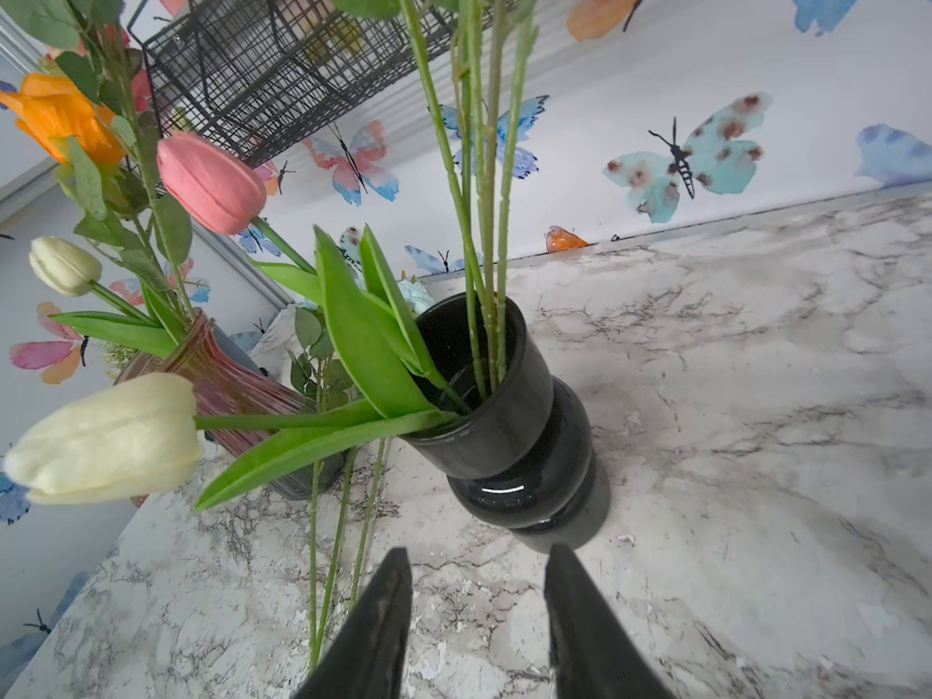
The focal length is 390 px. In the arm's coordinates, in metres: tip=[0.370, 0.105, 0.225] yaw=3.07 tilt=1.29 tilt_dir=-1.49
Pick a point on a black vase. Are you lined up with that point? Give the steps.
Black vase: at (510, 424)
Going straight down, the gripper lands at: (635, 692)
Error right in the image ≈ -0.007 m
Error up in the image ≈ 0.077 m
Image right, in the arm's axes = (cos(yaw), sin(yaw)) = (cos(3.07), sin(3.07)) = (-0.997, 0.072)
Image up, in the arm's axes = (-sin(yaw), cos(yaw)) = (-0.072, -0.997)
Move = error right · image right + error up · image up = -0.007 · (-0.997, 0.072) + 0.077 · (-0.072, -0.997) = (0.001, -0.077) m
Goal = tip + move = (0.370, 0.105) + (0.001, -0.077) = (0.371, 0.028) m
Distance to move = √(0.001² + (-0.077)²) = 0.077 m
Lined up (within 0.02 m)? 0.077 ≥ 0.02, so no
